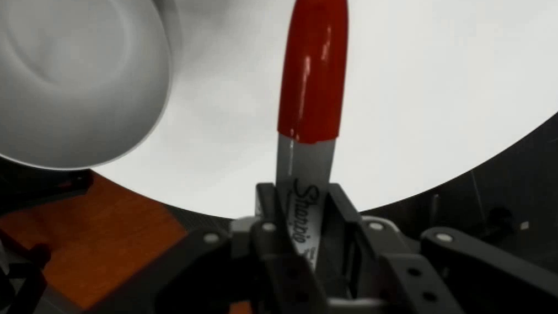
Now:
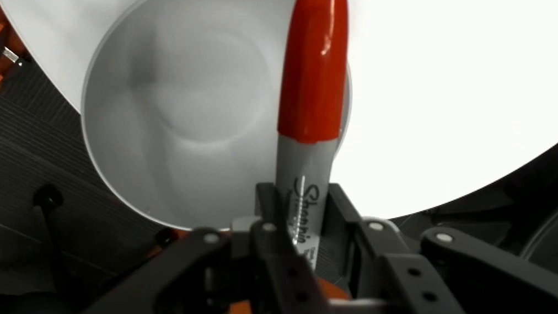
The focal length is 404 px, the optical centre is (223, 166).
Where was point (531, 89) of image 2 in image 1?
[371, 149]
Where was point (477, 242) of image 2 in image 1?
on the gripper
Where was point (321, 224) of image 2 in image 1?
on the gripper
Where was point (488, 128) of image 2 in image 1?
hidden
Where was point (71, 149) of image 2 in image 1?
hidden
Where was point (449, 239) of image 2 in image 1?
on the gripper
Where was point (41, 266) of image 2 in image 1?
out of view
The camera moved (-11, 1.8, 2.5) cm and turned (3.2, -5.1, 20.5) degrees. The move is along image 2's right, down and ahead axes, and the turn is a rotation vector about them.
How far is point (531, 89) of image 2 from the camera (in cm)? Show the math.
Match in image 1: (371, 149)
Lens distortion: small
With the camera's turn undone = (371, 149) rotated by (-3.2, 5.1, -20.5) degrees = (400, 112)
Parallax in x = 400 − 531 = -131 px
Pixels from centre = 400 − 223 = 177 px
Depth = (focal length × move right − pixels from centre × move ahead) / parallax = (404 × (-11) − 177 × 2.5) / (-131) = (-4444 − 442.5) / (-131) = -4886.5 / (-131) = 37.3 cm
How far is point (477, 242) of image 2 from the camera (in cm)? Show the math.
Match in image 1: it moves with the camera, so can't triangulate
Depth ≈ 11.9 cm
